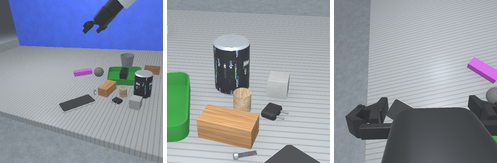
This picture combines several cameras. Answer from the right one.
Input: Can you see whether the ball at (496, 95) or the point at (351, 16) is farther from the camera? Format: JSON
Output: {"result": "point at (351, 16)"}
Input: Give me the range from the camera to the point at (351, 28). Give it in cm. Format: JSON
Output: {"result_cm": 169.0}
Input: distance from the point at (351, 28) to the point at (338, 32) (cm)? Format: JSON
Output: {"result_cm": 19.1}
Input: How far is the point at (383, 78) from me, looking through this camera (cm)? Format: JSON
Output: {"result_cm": 52.6}
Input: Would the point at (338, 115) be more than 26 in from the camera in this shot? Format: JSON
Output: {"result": true}
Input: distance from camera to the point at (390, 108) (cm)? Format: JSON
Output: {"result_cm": 45.5}
